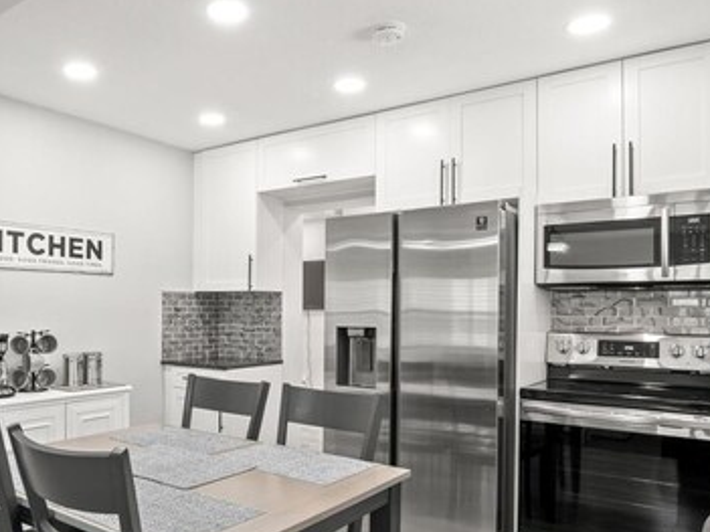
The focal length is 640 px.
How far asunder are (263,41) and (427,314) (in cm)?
153

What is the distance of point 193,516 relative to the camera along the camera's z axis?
1.47 m

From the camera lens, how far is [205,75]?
331cm

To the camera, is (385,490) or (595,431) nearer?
(385,490)

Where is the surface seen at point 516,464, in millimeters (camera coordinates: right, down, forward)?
(774, 978, 3218)

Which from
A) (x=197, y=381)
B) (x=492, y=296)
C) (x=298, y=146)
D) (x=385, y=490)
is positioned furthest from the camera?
(x=298, y=146)

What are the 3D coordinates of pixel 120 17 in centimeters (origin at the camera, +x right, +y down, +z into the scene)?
(-98, -104, 260)

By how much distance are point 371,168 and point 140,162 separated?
167 cm

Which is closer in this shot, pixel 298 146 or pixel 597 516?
pixel 597 516

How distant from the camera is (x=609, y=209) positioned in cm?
323

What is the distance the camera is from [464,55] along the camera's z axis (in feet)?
10.4

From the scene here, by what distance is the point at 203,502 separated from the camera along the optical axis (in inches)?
62.7

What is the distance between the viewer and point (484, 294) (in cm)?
318

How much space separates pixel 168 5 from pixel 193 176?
242 cm

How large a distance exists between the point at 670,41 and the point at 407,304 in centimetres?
164

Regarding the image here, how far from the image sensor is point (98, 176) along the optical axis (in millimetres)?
4099

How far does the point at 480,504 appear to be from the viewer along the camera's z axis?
123 inches

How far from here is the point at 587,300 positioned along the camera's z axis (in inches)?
141

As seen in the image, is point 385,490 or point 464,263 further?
point 464,263

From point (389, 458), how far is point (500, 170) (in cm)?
162

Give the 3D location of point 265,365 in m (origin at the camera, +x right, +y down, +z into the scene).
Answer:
(-0.66, 0.73, 4.58)

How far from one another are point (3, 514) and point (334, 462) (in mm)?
1030

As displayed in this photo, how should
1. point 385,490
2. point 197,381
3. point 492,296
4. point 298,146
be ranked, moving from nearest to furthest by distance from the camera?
point 385,490, point 197,381, point 492,296, point 298,146
